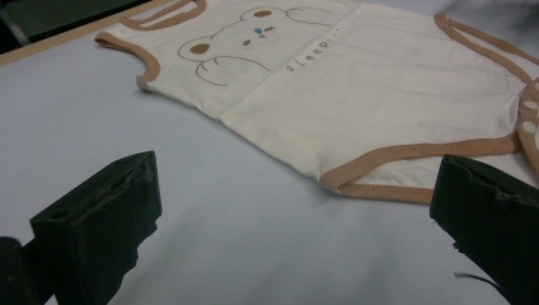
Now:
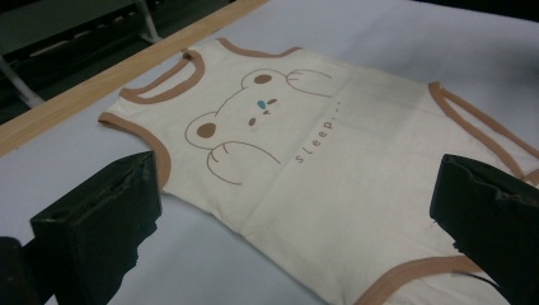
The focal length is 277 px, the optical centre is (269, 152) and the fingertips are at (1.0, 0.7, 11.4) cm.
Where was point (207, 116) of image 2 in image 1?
[203, 39]
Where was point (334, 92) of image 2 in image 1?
[334, 22]
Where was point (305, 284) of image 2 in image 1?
[280, 158]
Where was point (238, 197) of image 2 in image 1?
[222, 94]
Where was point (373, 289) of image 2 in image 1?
[354, 162]
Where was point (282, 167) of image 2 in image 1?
[272, 73]
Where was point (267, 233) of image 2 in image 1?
[247, 118]
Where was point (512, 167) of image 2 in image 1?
[521, 76]
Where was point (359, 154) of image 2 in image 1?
[353, 65]
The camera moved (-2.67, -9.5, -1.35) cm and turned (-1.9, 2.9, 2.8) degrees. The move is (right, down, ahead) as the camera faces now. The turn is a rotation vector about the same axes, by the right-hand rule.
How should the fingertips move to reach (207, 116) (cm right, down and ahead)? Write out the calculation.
In image 1: (203, 39)
Lens distortion: small
Corrected for the turn = (203, 39) rotated by (1.9, -2.9, -2.8) degrees = (181, 30)
Disparity in y = 30 − 116 = -86 px
Pixels from centre = 30 − 152 = -122 px
Depth = (focal length × move down − pixels from centre × move ahead) ÷ disparity = (277 × (-9.5) − (-122) × (-1.35)) ÷ (-86) = (-2631.5 − 164.7) ÷ (-86) = -2796.2 ÷ (-86) = 32.5 cm
Right of the camera = (x − centre x) × depth ÷ focal length = (207 − 269) × 32.5 ÷ 277 = -7.3 cm
Down from the camera = (y − centre y) × depth ÷ focal length = (116 − 152) × 32.5 ÷ 277 = -4.2 cm
From the fingertips = (right, down, depth) − fingertips = (-7.3, -4.2, 32.5) − (1.0, 0.7, 11.4) = (-8.3, -4.9, 21.1) cm
Between the fingers? no
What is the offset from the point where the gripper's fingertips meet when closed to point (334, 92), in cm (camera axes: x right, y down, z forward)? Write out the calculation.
In image 1: (334, 22)
Lens distortion: small
Corrected for the turn = (334, 22) rotated by (1.9, -2.9, -2.8) degrees = (314, 9)
Disparity in y = 9 − 92 = -83 px
Pixels from centre = 9 − 152 = -143 px
Depth = (focal length × move down − pixels from centre × move ahead) ÷ disparity = (277 × (-9.5) − (-143) × (-1.35)) ÷ (-83) = (-2631.5 − 193.05) ÷ (-83) = -2824.55 ÷ (-83) = 34.0 cm
Right of the camera = (x − centre x) × depth ÷ focal length = (334 − 269) × 34.0 ÷ 277 = 8.0 cm
Down from the camera = (y − centre y) × depth ÷ focal length = (92 − 152) × 34.0 ÷ 277 = -7.4 cm
From the fingertips = (right, down, depth) − fingertips = (8.0, -7.4, 34.0) − (1.0, 0.7, 11.4) = (7.0, -8.1, 22.6) cm
Between the fingers? no
